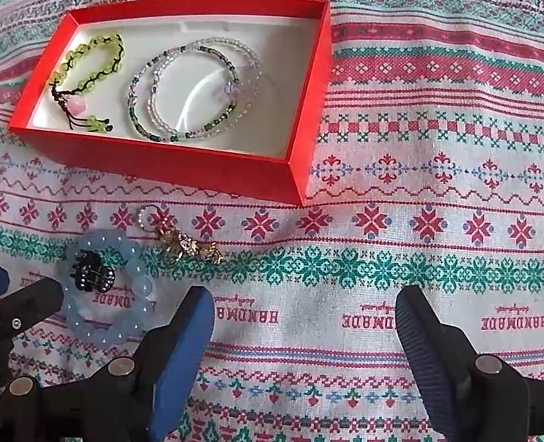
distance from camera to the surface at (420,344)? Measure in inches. ~3.4 inches.
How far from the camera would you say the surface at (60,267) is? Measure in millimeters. ~217 millimeters.
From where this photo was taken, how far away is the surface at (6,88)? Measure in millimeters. ~261 millimeters.
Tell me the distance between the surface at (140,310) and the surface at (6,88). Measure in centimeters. ~25.2 centimeters.
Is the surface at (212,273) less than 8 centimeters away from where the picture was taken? Nope.
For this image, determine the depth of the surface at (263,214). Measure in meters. ~0.203 meters.
